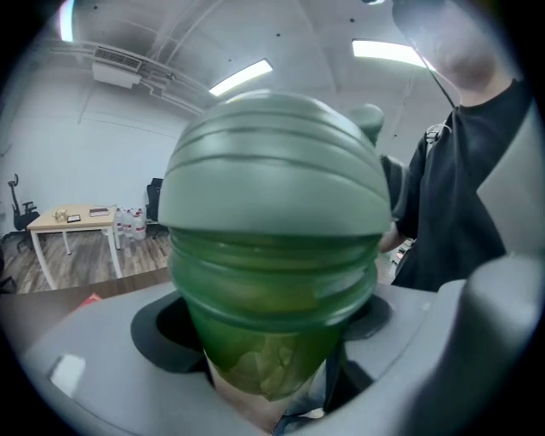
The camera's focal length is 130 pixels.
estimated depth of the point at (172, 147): 240 cm
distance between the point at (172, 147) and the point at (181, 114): 86 cm
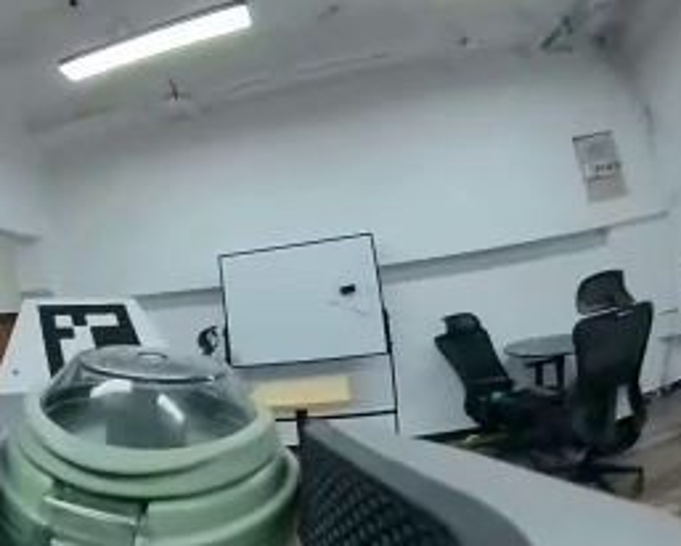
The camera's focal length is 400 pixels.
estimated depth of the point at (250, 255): 327 cm
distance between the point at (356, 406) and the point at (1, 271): 353 cm
